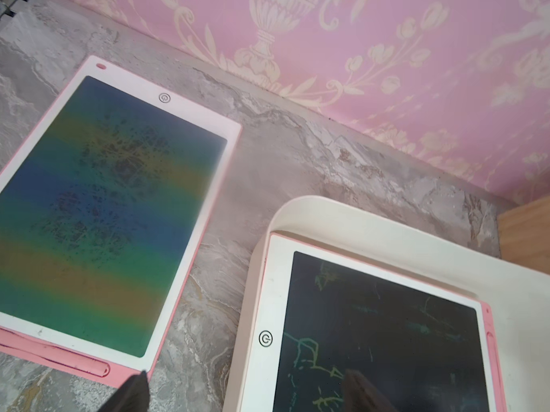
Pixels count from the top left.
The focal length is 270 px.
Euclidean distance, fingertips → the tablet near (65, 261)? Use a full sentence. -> The tablet near (65, 261) is located 212mm from the end effector's fingertips.
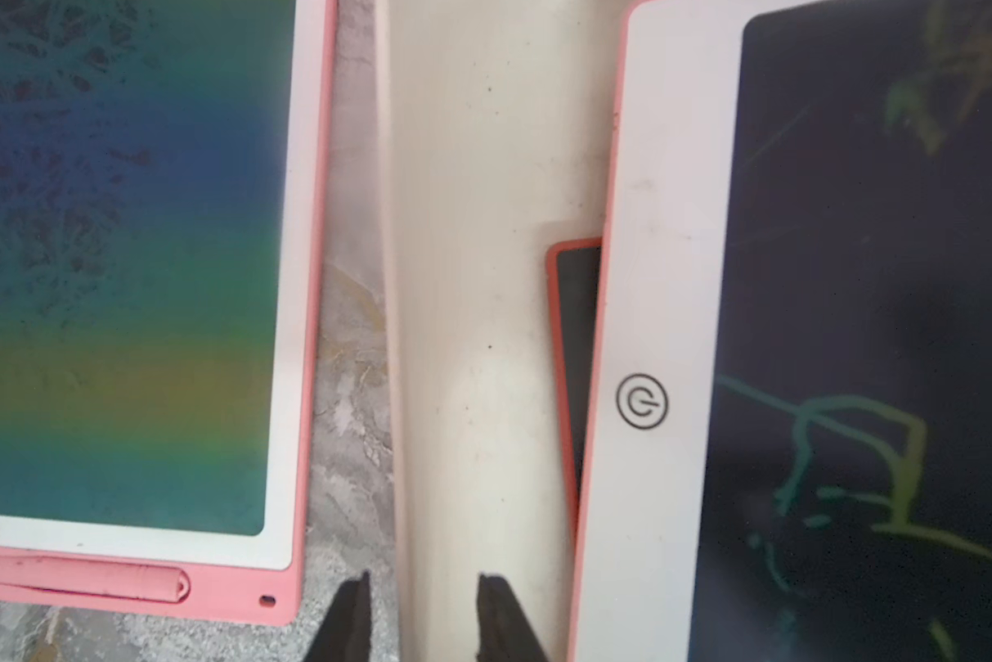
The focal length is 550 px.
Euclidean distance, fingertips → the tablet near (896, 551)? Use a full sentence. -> The tablet near (896, 551) is located 83mm from the end effector's fingertips.
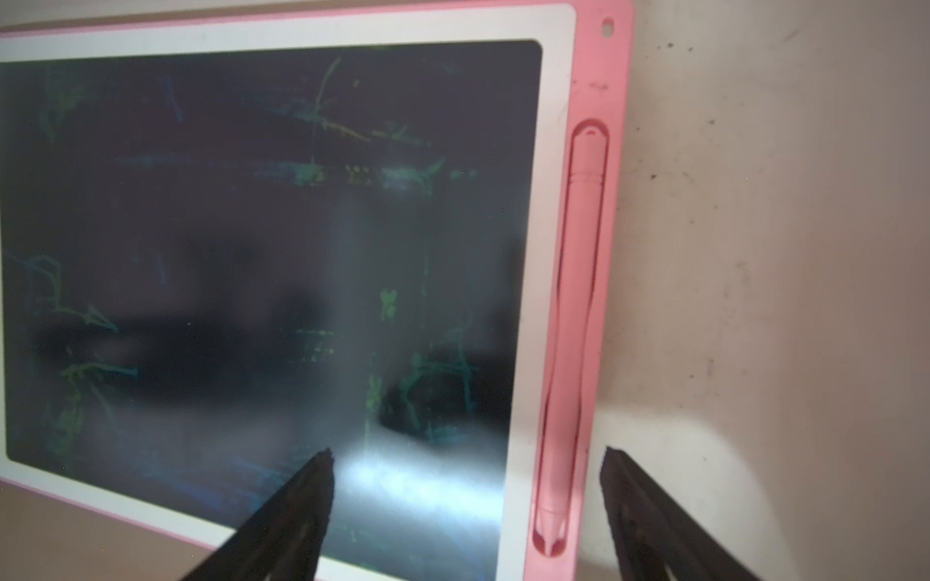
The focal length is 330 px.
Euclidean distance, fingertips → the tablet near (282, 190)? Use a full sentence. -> The tablet near (282, 190) is located 103mm from the end effector's fingertips.
